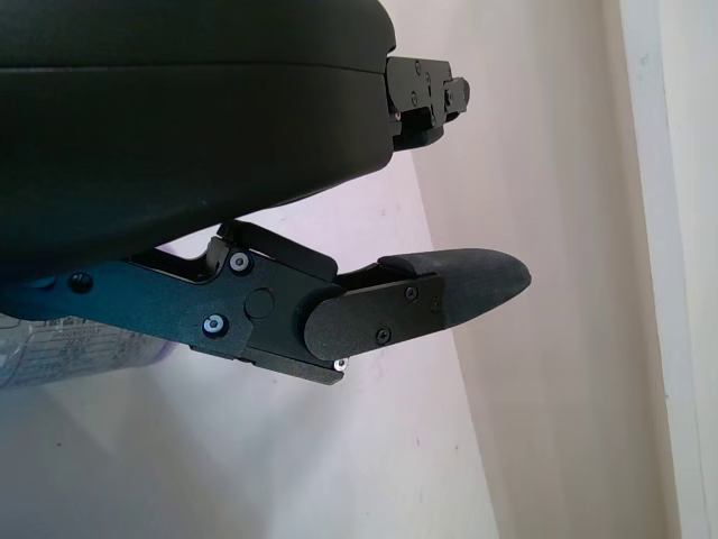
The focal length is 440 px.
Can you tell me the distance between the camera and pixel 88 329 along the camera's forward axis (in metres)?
0.085
